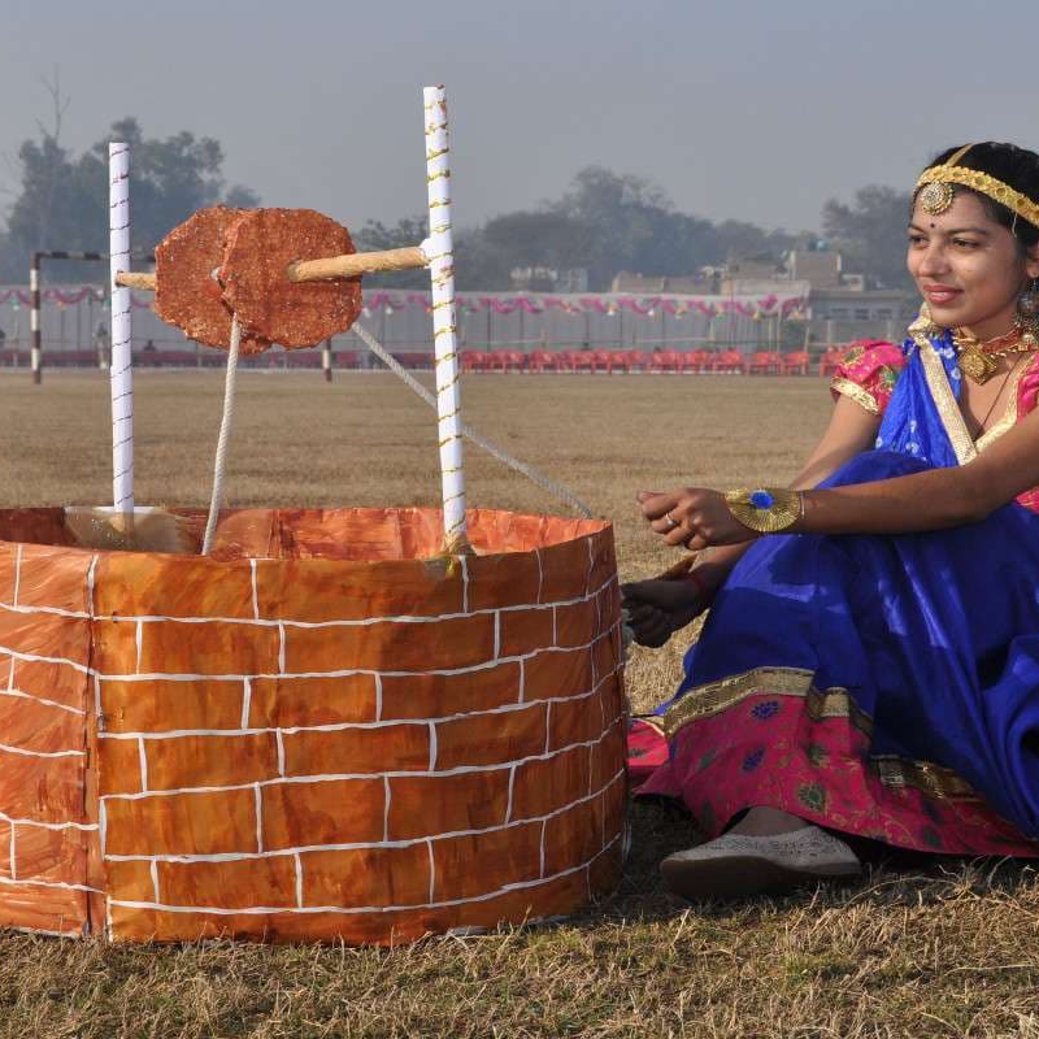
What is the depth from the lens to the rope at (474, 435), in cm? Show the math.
Opposite edges: (350, 329), (584, 517)
Physical size across the line of sight ≈ 43.2 cm
Size in the image = √((584 − 350)² + (517 − 329)²) = 300 px
Focal length ≈ 1990 px
Depth = focal length × physical size / size in the image = 1990 × 43.2 / 300 = 286.6 cm
